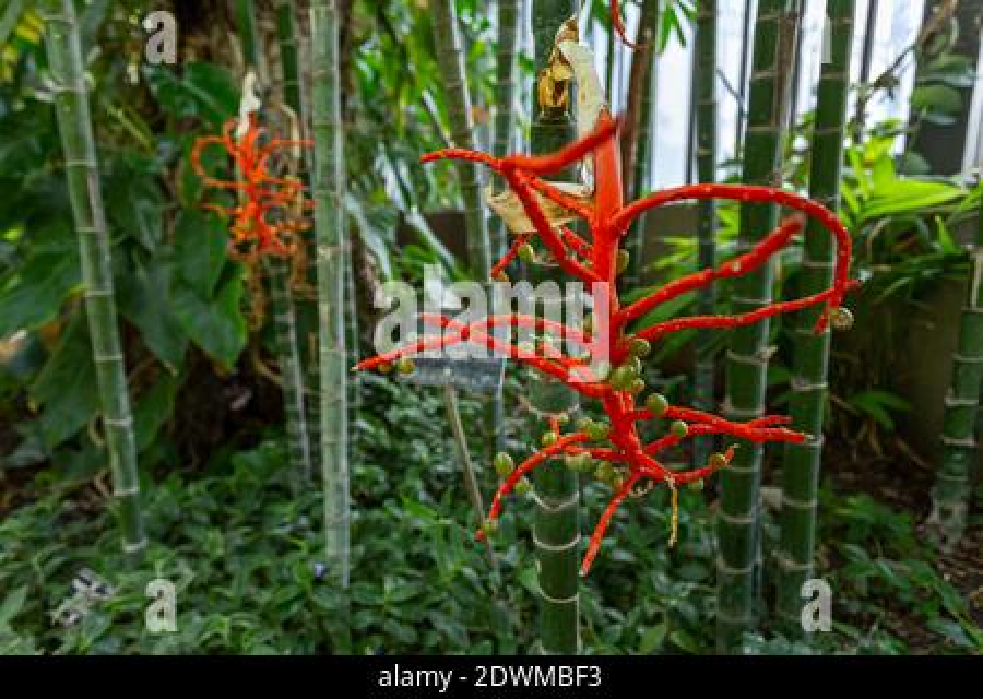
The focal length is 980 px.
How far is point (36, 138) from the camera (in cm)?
185.8
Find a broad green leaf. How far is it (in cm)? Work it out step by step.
Location: (909, 197)
Edge pixels: (863, 208), (960, 188)
Size in the image = sqrt((960 - 863)^2 + (208 - 188)^2) = 99 px
Actual size: about 18.1 cm
Distance from the camera = focal length * actual size / size in the image = 980 * 18.1 / 99 = 179.2 cm
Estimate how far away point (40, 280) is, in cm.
179.8
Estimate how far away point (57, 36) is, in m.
1.379
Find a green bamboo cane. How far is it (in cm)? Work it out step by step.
Location: (289, 370)
Edge pixels: (276, 258), (302, 486)
Size in the image = sqrt((302 - 276)^2 + (486 - 258)^2) = 229 px
Actual size: about 42.3 cm
Distance from the camera = focal length * actual size / size in the image = 980 * 42.3 / 229 = 181.0 cm
